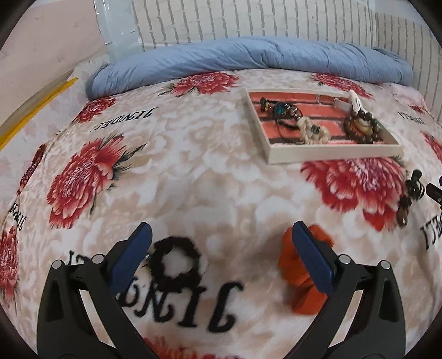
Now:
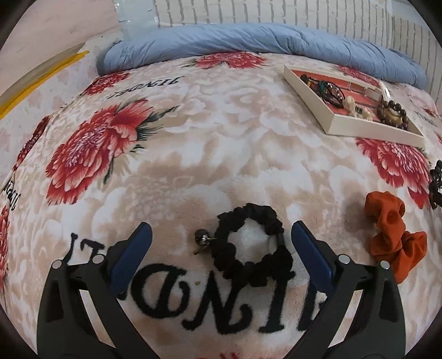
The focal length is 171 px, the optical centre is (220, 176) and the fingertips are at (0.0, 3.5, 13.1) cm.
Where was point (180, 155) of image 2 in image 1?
[138, 194]
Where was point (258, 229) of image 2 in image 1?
[182, 253]
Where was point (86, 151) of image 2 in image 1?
[77, 185]
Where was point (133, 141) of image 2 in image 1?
[110, 179]
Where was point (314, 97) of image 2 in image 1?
[259, 127]
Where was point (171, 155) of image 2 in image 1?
[133, 195]
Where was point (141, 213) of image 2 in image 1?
[112, 238]
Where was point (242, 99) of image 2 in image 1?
[196, 134]
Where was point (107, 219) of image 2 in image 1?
[93, 241]
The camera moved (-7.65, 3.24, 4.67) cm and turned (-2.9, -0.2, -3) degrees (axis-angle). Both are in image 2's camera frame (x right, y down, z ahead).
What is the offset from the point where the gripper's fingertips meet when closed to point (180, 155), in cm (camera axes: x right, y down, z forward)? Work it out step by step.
Same point in image 1: (138, 194)
Lens distortion: too large to triangulate
Estimated depth ≈ 19.2 cm
Right of the camera ≈ -4.7 cm
Down from the camera ≈ -2.4 cm
Offset = (right, down, depth) − fingertips = (-4.7, -2.4, 19.2) − (0.0, 3.5, 13.1) = (-4.7, -5.9, 6.1) cm
Would the fingertips close on that exact spot? no
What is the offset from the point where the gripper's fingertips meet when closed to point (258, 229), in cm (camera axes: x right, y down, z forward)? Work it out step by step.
Same point in image 1: (182, 253)
Lens distortion: too large to triangulate
Estimated depth ≈ 13.1 cm
Right of the camera ≈ 3.0 cm
Down from the camera ≈ 4.3 cm
Offset = (right, down, depth) − fingertips = (3.0, 4.3, 13.1) − (0.0, 3.5, 13.1) = (3.0, 0.8, 0.0) cm
Would the fingertips close on that exact spot? maybe
